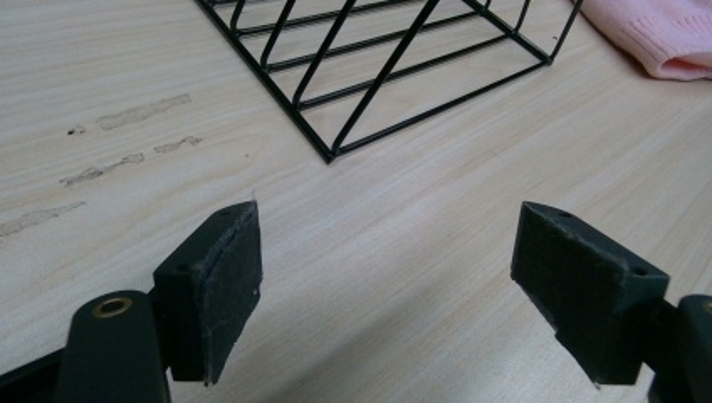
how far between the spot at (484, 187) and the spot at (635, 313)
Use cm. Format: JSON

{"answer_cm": 12.0}

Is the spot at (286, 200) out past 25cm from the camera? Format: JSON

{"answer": false}

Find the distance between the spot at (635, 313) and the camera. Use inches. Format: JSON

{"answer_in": 2.6}

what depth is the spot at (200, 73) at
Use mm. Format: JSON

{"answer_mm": 184}

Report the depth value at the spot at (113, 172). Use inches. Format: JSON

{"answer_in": 5.7}

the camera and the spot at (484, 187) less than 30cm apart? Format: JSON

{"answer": true}

